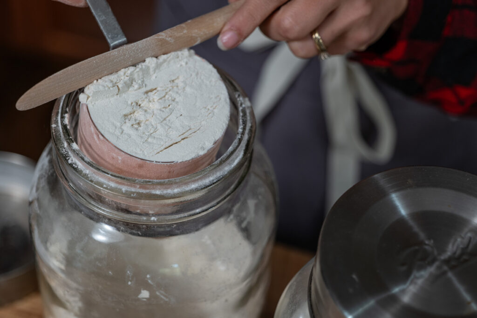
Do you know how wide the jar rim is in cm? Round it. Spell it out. Ten centimetres
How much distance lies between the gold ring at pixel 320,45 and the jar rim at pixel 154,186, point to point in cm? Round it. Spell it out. Eighteen centimetres
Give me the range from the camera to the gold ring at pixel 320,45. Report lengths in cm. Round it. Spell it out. Fifty centimetres
